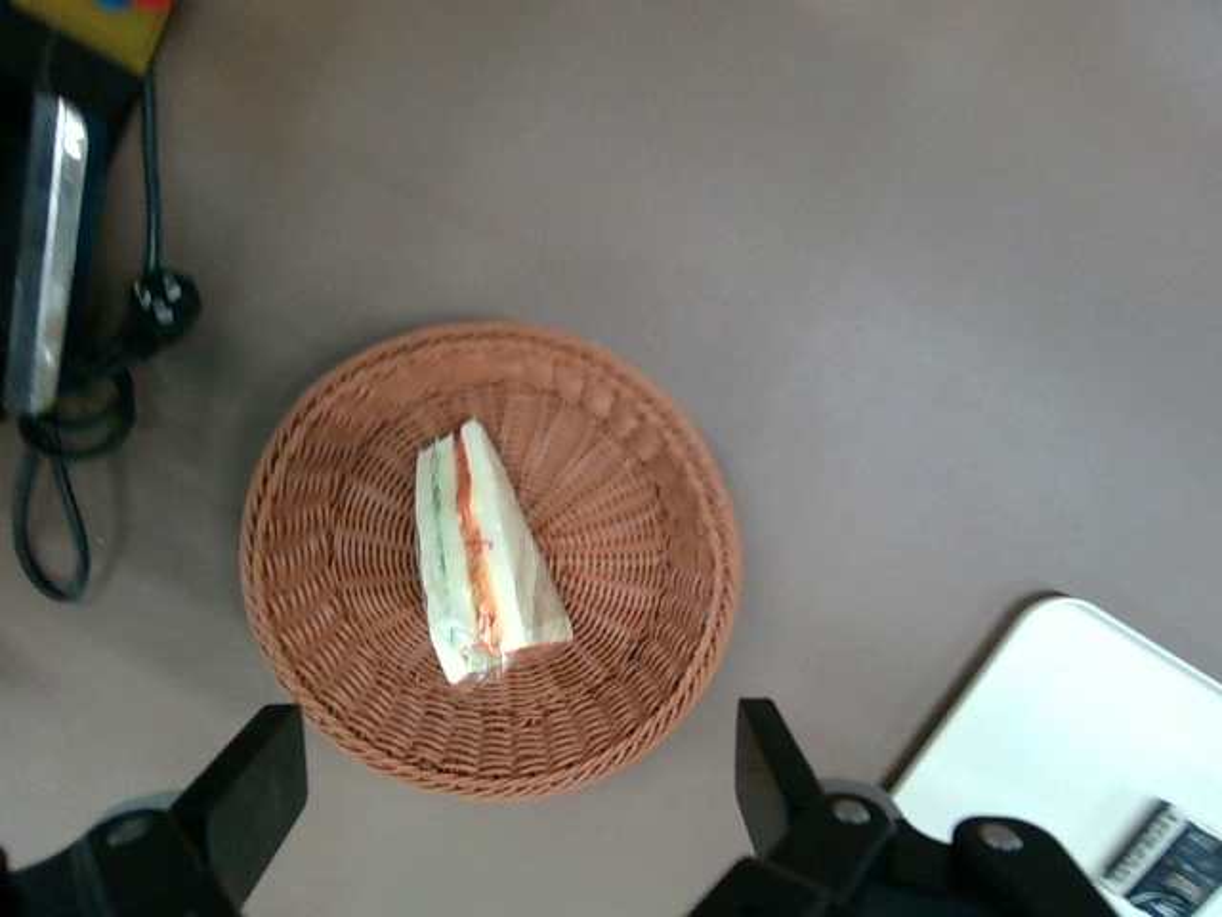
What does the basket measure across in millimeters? 293 millimetres
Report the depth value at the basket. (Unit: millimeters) 481 millimetres
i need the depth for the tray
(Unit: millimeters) 518 millimetres
